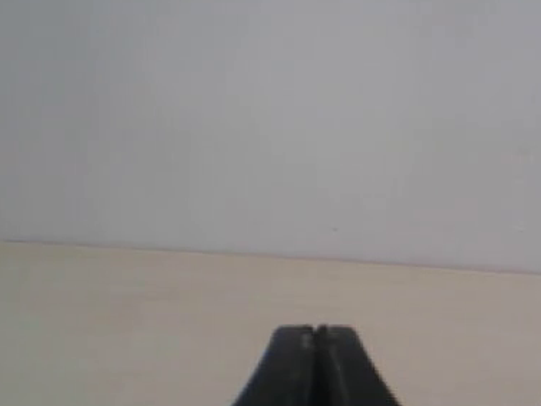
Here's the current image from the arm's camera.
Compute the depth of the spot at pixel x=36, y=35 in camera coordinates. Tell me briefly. 62.9cm from the camera.
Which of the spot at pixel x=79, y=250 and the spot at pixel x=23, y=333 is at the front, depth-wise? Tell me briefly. The nearer one is the spot at pixel x=23, y=333.
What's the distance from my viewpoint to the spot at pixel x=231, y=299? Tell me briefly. The spot at pixel x=231, y=299 sits about 62.2cm away.
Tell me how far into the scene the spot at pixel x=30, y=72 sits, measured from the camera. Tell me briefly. Roughly 64.5cm from the viewpoint.
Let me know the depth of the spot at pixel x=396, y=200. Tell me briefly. 64.8cm from the camera.
